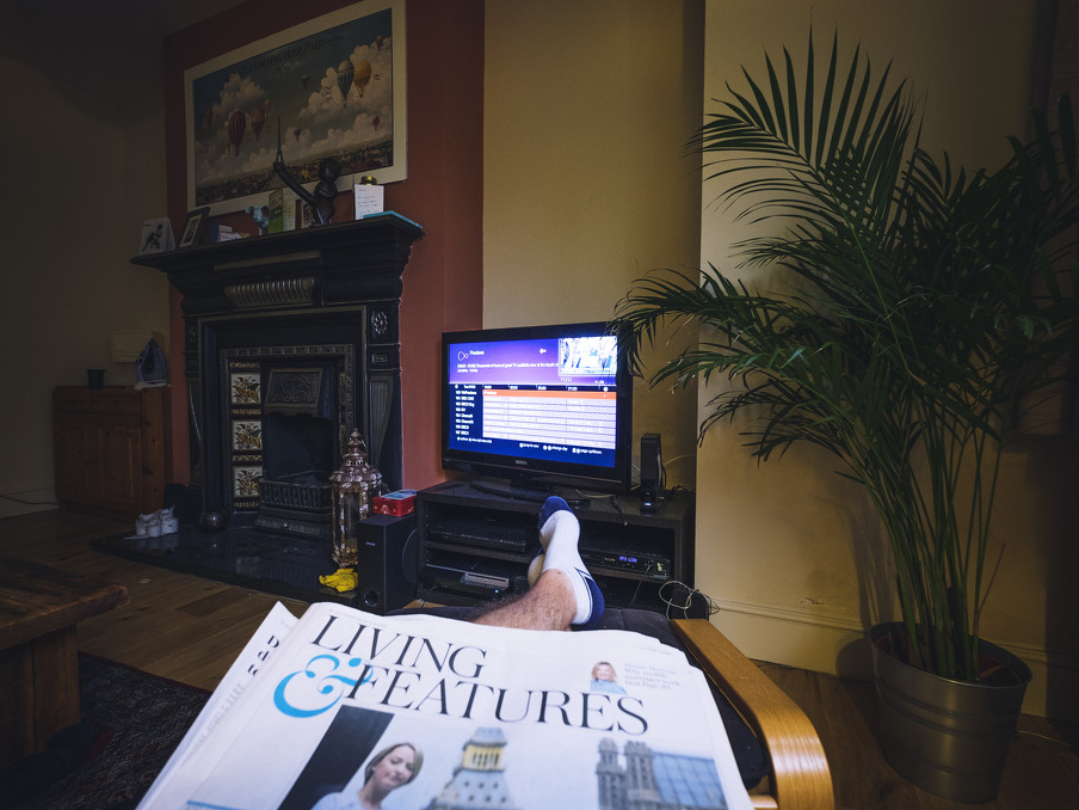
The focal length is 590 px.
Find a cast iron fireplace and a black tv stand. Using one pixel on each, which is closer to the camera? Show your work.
Cast iron fireplace: at (282, 392), depth ≈ 253.2 cm
Black tv stand: at (510, 540), depth ≈ 179.0 cm
Compare the depths: 179.0 < 253.2
Closer to the camera: black tv stand
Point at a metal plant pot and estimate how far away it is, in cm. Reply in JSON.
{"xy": [945, 722], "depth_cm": 115.8}
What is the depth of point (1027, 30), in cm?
137.5
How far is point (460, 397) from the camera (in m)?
2.05
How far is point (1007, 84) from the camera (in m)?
1.39
